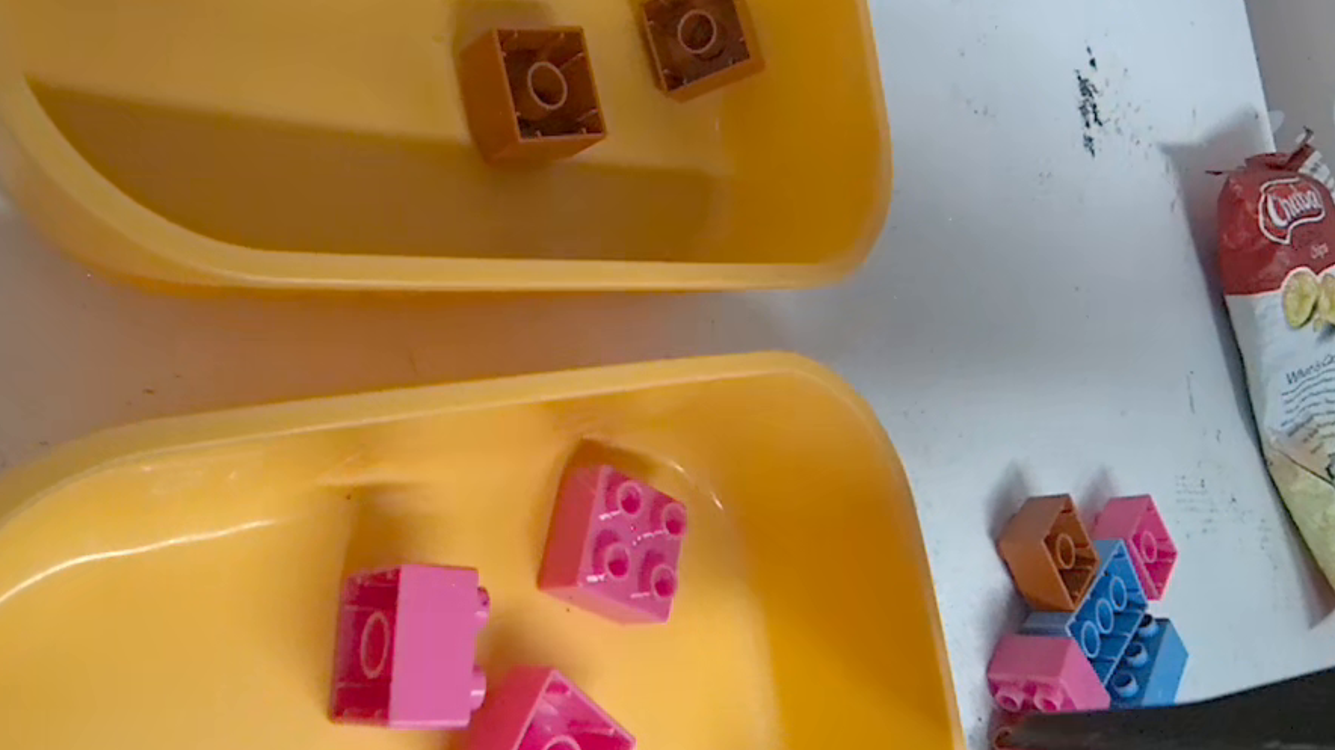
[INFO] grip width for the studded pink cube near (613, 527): 0.036 m.
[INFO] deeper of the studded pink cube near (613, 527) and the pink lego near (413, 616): The studded pink cube.
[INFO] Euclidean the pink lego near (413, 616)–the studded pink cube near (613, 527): 0.068 m.
